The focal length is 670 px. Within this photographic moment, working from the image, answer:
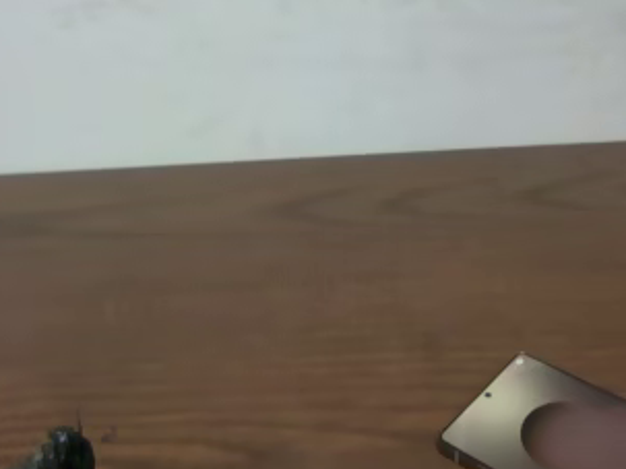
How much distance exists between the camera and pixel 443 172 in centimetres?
57.5

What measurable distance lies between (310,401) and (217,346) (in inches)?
2.96

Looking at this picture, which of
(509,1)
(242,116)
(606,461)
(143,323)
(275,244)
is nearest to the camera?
(606,461)

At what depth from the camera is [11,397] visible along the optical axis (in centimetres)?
37.7

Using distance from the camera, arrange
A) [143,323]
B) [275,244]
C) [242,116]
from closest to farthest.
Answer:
[143,323] < [275,244] < [242,116]

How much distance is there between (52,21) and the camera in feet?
1.872

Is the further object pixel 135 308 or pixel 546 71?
pixel 546 71

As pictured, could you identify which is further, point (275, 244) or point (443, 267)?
point (275, 244)

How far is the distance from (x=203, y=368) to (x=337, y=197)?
0.214m

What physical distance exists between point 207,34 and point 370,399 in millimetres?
354

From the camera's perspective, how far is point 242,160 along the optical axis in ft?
2.047

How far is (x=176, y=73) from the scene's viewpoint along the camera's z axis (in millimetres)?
587

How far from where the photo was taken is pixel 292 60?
580 mm

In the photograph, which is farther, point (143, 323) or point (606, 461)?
point (143, 323)

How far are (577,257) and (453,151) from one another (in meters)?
0.203

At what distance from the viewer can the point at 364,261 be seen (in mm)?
461

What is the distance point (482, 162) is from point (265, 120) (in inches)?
7.63

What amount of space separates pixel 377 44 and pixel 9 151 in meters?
0.325

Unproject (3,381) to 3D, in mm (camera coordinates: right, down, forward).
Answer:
(-161, 78, 388)

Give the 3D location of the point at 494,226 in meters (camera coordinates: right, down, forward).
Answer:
(0.136, -0.006, 0.489)

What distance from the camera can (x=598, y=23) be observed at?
1.827ft

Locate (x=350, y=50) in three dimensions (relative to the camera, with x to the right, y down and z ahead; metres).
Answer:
(0.033, -0.155, 0.574)

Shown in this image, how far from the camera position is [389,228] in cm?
49.8
